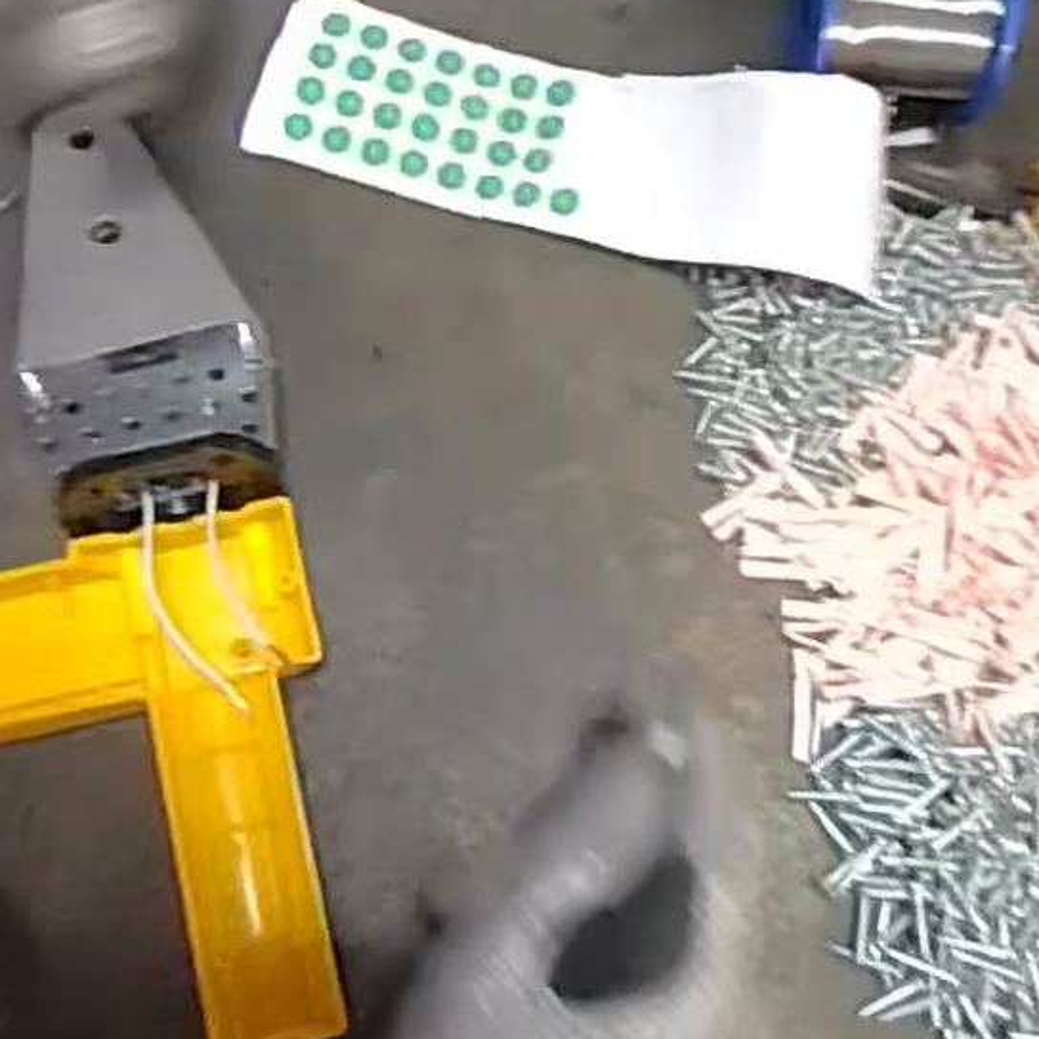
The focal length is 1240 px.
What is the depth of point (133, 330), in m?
0.354
